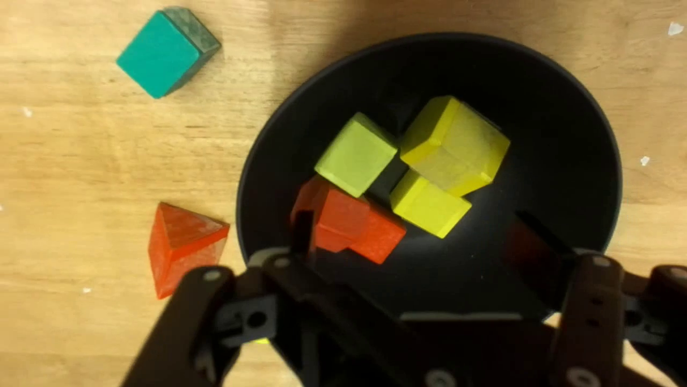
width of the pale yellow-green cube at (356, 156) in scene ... 1.1 inches.
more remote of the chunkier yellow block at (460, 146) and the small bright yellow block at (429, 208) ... The small bright yellow block.
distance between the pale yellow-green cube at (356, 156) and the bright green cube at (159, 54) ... 3.9 inches.
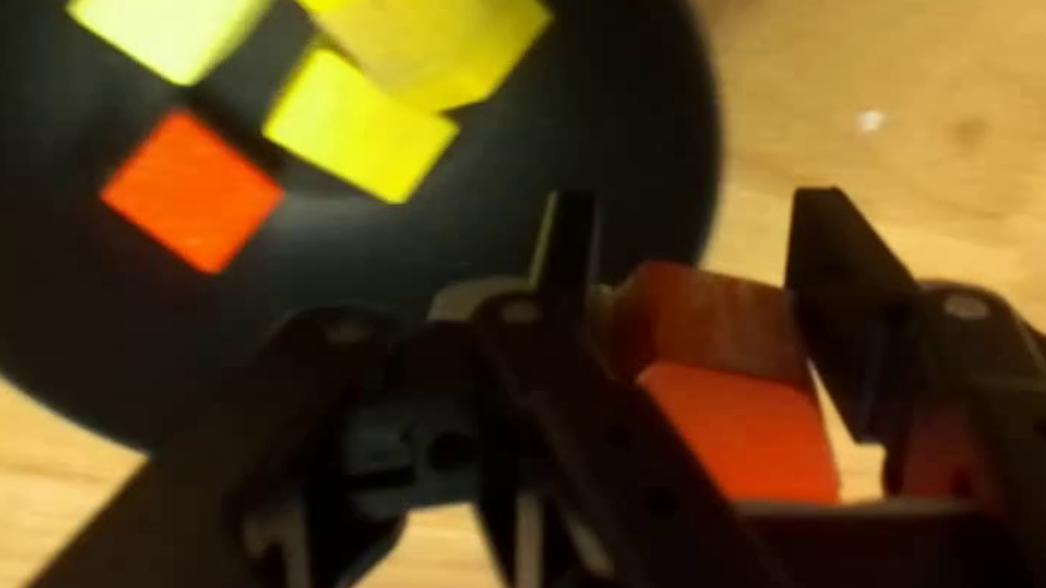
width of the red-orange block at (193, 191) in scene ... 1.4 inches.
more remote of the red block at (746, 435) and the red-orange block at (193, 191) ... The red-orange block.
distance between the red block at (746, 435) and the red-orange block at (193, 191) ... 6.7 inches.
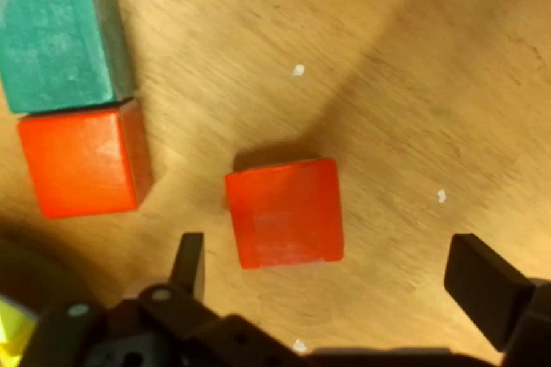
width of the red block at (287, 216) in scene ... 1.6 inches.
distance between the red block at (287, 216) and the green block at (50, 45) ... 3.8 inches.
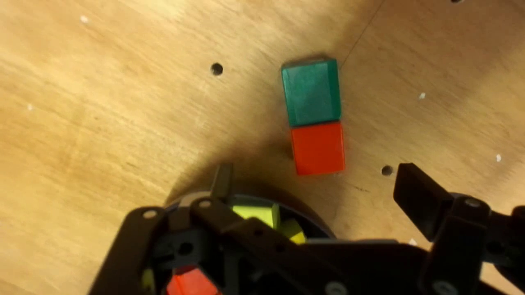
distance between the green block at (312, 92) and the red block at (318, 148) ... 1.6 inches.
